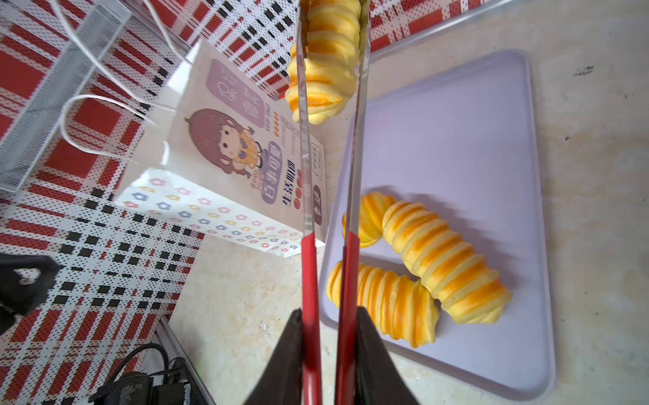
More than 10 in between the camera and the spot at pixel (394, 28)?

yes

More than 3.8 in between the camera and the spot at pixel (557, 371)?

yes

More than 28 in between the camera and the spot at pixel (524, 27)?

no

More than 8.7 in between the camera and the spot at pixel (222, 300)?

yes

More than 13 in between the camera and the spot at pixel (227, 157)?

no

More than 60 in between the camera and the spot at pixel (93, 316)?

no

